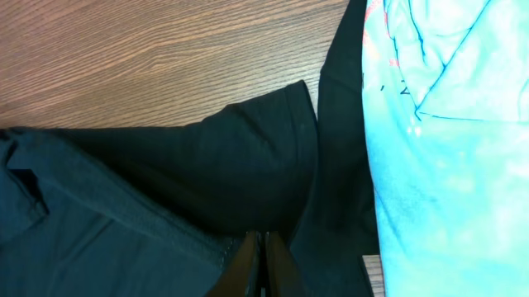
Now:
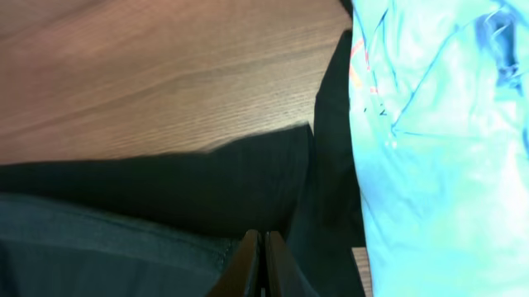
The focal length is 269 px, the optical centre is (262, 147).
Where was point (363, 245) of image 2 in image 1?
[376, 251]
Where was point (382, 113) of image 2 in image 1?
[403, 91]
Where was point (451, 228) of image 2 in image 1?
[487, 234]
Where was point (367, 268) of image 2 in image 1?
[380, 277]
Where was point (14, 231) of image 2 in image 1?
out of view
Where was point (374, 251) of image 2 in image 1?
[388, 257]
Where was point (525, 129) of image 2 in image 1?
out of view
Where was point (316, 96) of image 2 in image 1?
[321, 71]
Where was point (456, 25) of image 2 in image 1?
out of view
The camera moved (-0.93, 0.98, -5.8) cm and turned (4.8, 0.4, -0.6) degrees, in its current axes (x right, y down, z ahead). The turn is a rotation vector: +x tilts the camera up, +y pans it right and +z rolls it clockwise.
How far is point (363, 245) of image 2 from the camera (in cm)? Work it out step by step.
In image 1: (376, 251)
Lens distortion: small
Without the rotation = (376, 251) rotated by (-4.8, -0.4, 0.6) degrees = (377, 279)
Parallax in y = 279 − 245 = 34 px
Pixels from centre = 279 − 147 = 132 px
Depth = (focal length × move down − pixels from centre × move ahead) / parallax = (269 × 0.98 − 132 × (-5.8)) / 34 = (263.62 − (-765.6)) / 34 = 1029.22 / 34 = 30.3 cm
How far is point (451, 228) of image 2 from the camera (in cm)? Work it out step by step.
In image 1: (487, 234)
Lens distortion: small
Without the rotation = (487, 234) rotated by (-4.8, -0.4, 0.6) degrees = (490, 261)
Parallax in x = 490 − 451 = 39 px
Pixels from centre = 490 − 262 = 228 px
Depth = (focal length × move right − pixels from centre × move ahead) / parallax = (269 × (-0.93) − 228 × (-5.8)) / 39 = (-250.17 − (-1322.4)) / 39 = 1072.23 / 39 = 27.5 cm
